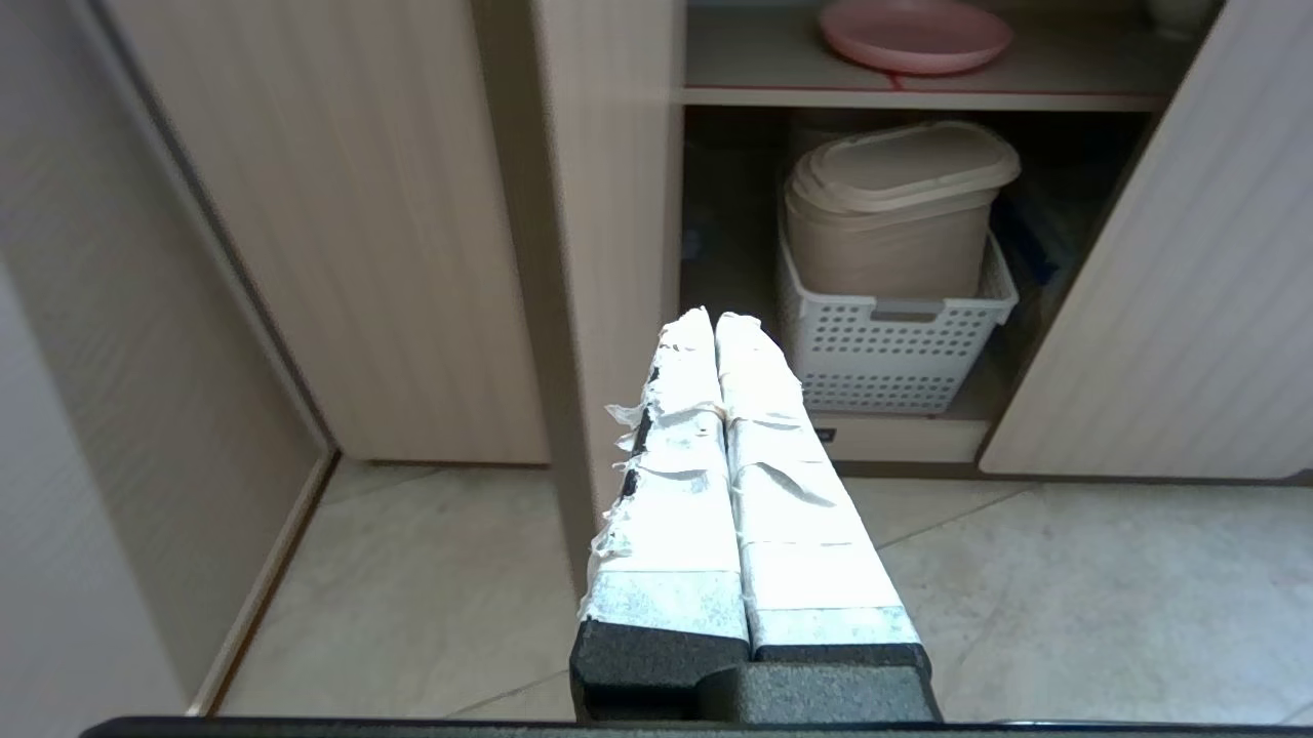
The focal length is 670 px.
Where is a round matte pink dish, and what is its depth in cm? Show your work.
Location: (905, 34)
Edges: (825, 37), (1011, 37)
Apparent span = 1011 - 825 = 186 px
Real span ~ 19.4 cm
Depth = focal length * real span / apparent span = 670 * 19.4 / 186 = 69.9 cm
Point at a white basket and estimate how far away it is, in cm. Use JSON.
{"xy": [882, 352], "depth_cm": 82.0}
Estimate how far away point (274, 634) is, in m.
0.764
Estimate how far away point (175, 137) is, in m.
0.613
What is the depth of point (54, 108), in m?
0.498
